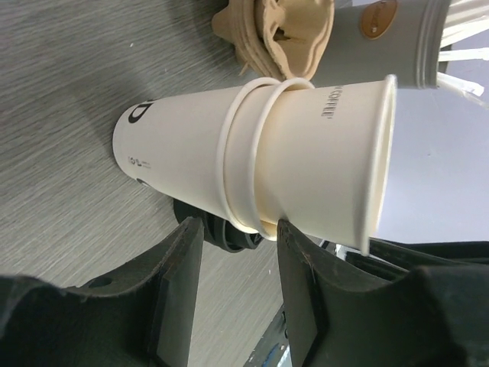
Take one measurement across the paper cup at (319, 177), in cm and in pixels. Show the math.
True span ≈ 6.6 cm
Endpoints: (312, 235), (332, 87)
Apparent span = sqrt((332 - 312)^2 + (235 - 87)^2) = 149 px
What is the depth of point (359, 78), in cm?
38.2
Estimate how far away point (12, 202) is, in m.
0.174
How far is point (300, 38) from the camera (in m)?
0.282
